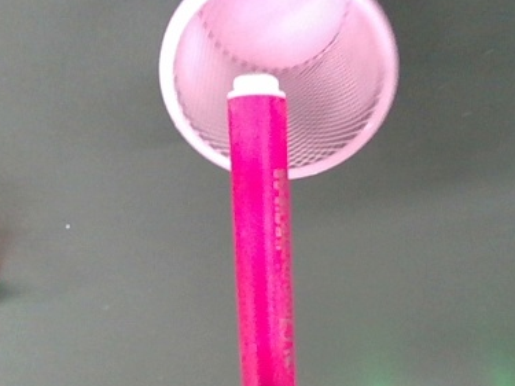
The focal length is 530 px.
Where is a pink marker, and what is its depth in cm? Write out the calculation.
Position in the image: (256, 102)
Opposite edges: (235, 258), (290, 256)
Apparent span = sqrt((290 - 235)^2 + (258 - 256)^2) = 55 px
Actual span ≈ 1.4 cm
Distance from the camera = focal length * actual span / apparent span = 530 * 1.4 / 55 = 13.5 cm
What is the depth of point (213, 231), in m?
0.384
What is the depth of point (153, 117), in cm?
31.5
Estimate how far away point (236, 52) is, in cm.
28.3
